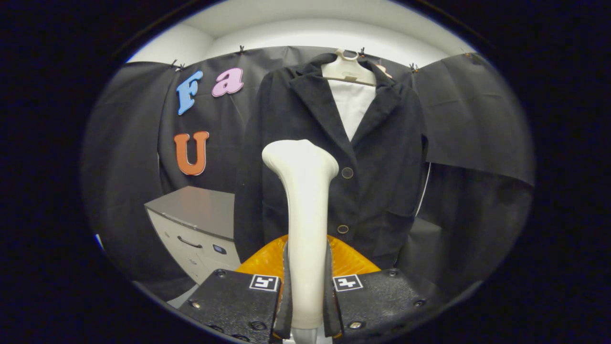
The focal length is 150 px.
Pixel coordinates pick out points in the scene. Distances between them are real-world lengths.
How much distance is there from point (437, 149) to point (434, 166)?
0.171 metres

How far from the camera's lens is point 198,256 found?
338 millimetres

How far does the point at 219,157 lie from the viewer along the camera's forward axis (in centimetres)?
71.6

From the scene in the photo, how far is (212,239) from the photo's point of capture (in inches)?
12.16

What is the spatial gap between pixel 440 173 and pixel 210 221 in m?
1.080

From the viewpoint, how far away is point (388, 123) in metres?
0.272

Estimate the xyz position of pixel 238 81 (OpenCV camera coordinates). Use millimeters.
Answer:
(-392, -586, 622)

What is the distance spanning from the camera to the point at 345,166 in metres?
0.270

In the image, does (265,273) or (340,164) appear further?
(340,164)

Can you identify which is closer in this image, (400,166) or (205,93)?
(400,166)

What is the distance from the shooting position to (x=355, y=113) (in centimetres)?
27.4

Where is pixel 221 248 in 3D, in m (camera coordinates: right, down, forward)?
(-0.238, 0.227, 0.315)

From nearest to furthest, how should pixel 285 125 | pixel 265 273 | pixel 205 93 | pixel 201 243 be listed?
1. pixel 265 273
2. pixel 285 125
3. pixel 201 243
4. pixel 205 93

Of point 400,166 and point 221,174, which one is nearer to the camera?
point 400,166

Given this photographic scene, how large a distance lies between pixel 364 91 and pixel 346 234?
0.339 meters

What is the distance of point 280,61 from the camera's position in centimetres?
61.4

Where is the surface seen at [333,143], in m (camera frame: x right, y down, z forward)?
(0.043, -0.063, 0.268)

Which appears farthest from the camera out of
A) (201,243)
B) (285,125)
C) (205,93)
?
(205,93)

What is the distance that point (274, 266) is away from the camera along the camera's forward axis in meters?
0.080

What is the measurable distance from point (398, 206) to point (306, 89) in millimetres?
334

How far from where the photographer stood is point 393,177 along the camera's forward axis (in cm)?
28.1

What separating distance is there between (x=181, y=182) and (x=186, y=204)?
0.474m

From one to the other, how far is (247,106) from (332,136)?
0.630 m
